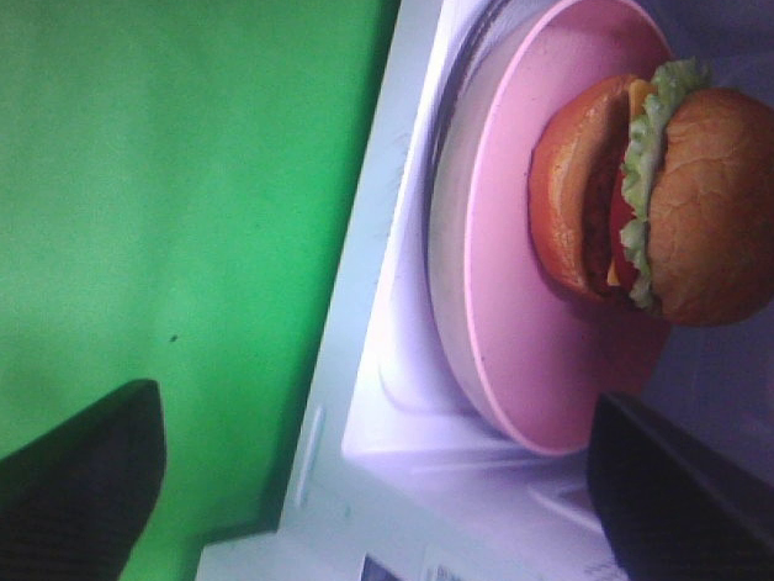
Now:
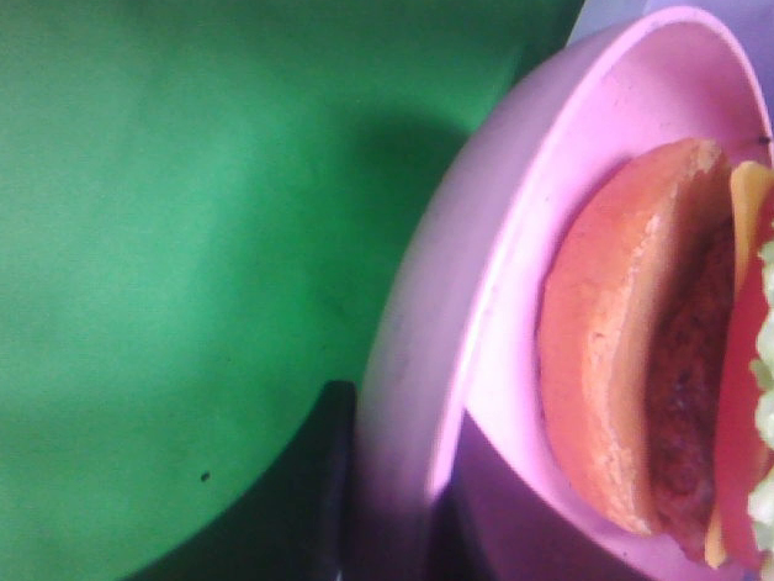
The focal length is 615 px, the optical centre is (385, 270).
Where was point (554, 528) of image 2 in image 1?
on the gripper
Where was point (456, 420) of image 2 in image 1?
moved
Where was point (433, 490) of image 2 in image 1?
moved
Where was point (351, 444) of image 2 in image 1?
on the gripper
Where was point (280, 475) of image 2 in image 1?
on the gripper
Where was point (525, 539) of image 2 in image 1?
on the gripper
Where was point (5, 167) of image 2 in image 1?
out of view
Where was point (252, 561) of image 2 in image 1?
on the gripper
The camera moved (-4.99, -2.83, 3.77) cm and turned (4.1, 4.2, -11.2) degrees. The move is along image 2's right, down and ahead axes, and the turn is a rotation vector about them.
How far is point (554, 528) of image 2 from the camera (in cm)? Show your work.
Same point in image 1: it moves with the camera, so can't triangulate
Depth by eye ≈ 7.3 cm
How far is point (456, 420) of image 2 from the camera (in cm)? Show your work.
Same point in image 1: it moved, so can't triangulate
Depth by eye ≈ 8.4 cm
